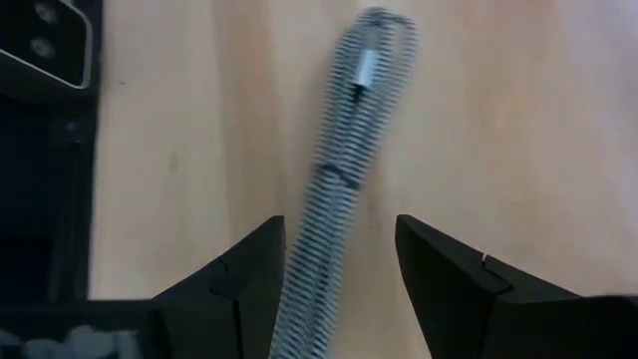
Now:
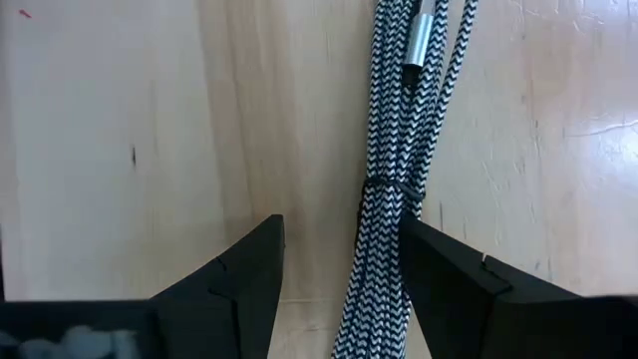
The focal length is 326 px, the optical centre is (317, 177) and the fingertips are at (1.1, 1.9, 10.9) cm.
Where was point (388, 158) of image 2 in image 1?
[336, 151]
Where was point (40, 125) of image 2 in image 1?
[124, 146]
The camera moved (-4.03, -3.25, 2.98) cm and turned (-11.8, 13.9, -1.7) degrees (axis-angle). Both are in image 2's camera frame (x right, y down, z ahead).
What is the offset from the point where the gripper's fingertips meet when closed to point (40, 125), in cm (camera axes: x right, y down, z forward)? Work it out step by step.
Same point in image 1: (124, 146)
Lens distortion: small
Without the rotation = (124, 146) rotated by (11.8, -13.9, 1.7) degrees = (-16, 52)
Disparity in y = 52 - 125 = -73 px
Pixels from centre = 52 - 177 = -125 px
Depth = (focal length × move down - pixels from centre × move ahead) / disparity = (326 × (-3.25) - (-125) × 2.98) / (-73) = (-1059.5 - (-372.5)) / (-73) = -687 / (-73) = 9.4 cm
Right of the camera = (x - centre x) × depth / focal length = (40 - 317) × 9.4 / 326 = -8.0 cm
Down from the camera = (y - centre y) × depth / focal length = (125 - 177) × 9.4 / 326 = -1.5 cm
From the fingertips = (right, down, depth) - fingertips = (-8.0, -1.5, 9.4) - (1.1, 1.9, 10.9) = (-9.1, -3.4, -1.5) cm
Would closing now pinch that exact spot? no
